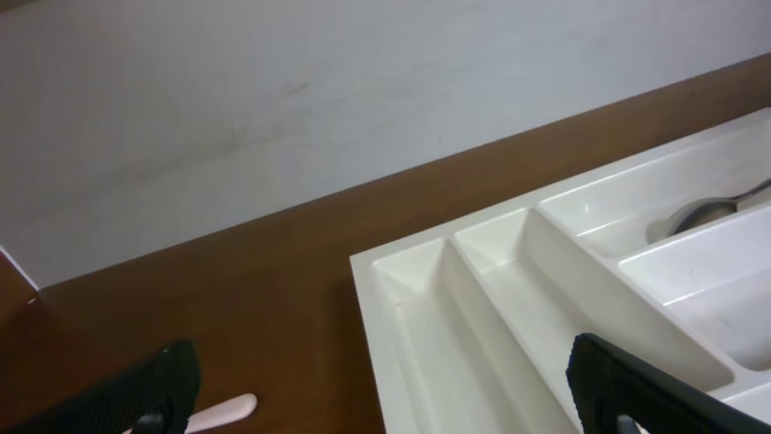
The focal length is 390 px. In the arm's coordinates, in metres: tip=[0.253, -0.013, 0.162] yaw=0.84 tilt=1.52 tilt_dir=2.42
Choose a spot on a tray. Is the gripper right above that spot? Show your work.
Tray: pixel (547, 269)
Going straight down, the gripper lands: below the picture
Offset right in the picture ≈ 0.102 m
Offset up in the picture ≈ 0.218 m
Picture right, in the arm's axes = (cos(yaw), sin(yaw)) = (cos(0.84), sin(0.84)) = (0.667, 0.745)
Picture up, in the arm's axes = (-sin(yaw), cos(yaw)) = (-0.745, 0.667)
Move = offset right · picture right + offset up · picture up = 0.102 · (0.667, 0.745) + 0.218 · (-0.745, 0.667) = (-0.094, 0.221) m
New position = tip + move = (0.253, -0.013) + (-0.094, 0.221) = (0.159, 0.208) m
Length of the move = √((-0.094)² + 0.221²) = 0.240 m
Lined up (within 0.02 m)? 0.240 ≥ 0.02, so no
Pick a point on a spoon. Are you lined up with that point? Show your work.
Spoon: pixel (705, 210)
Going straight down, the gripper lands: below the picture
Offset right in the picture ≈ 0.256 m
Offset up in the picture ≈ 0.247 m
Picture right, in the arm's axes = (cos(yaw), sin(yaw)) = (cos(0.84), sin(0.84)) = (0.667, 0.745)
Picture up, in the arm's axes = (-sin(yaw), cos(yaw)) = (-0.745, 0.667)
Move = offset right · picture right + offset up · picture up = 0.256 · (0.667, 0.745) + 0.247 · (-0.745, 0.667) = (-0.013, 0.355) m
New position = tip + move = (0.253, -0.013) + (-0.013, 0.355) = (0.240, 0.342) m
Length of the move = √((-0.013)² + 0.355²) = 0.355 m
Lined up (within 0.02 m)? 0.355 ≥ 0.02, so no
